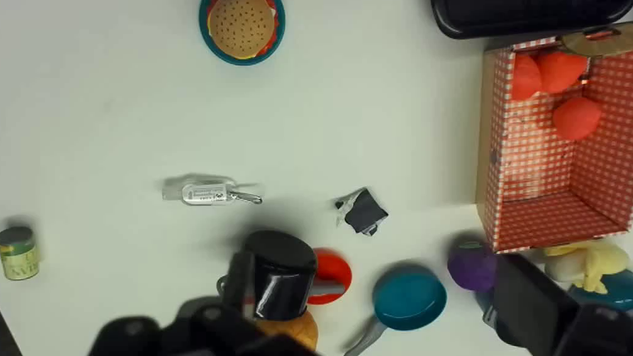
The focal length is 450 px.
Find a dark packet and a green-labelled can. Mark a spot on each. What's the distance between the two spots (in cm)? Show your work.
Dark packet: at (364, 211), depth ≈ 65.1 cm
Green-labelled can: at (18, 253), depth ≈ 59.3 cm
Gap in the image plane ≈ 47.2 cm
Depth gap = 65.1 − 59.3 = 5.8 cm
Straight-line distance = √(gap in the image plane² + depth gap²) = √(47.2² + 5.8²) = 47.6 cm
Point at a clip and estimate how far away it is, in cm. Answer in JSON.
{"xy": [247, 197], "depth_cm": 63.0}
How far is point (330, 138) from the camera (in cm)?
59.9
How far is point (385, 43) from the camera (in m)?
0.54
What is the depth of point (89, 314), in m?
0.72
